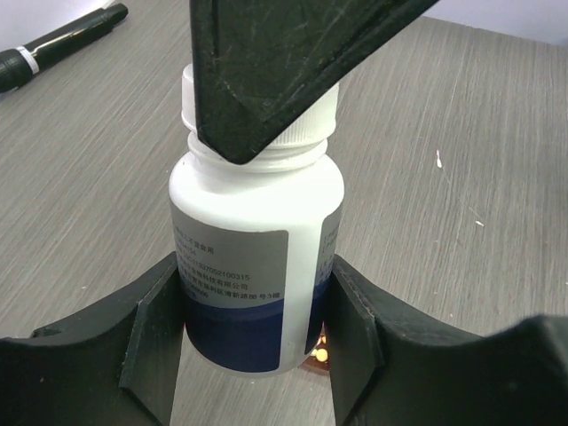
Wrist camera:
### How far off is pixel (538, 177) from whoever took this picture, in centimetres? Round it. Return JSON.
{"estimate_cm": 45}

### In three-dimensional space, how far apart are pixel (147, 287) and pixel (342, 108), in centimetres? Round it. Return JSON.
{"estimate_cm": 44}

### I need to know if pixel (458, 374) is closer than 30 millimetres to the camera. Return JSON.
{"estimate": false}

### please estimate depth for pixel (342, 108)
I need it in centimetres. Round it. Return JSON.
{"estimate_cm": 50}

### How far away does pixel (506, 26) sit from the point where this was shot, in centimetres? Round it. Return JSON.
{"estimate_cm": 61}

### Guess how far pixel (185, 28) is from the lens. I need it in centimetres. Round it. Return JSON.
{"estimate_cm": 58}

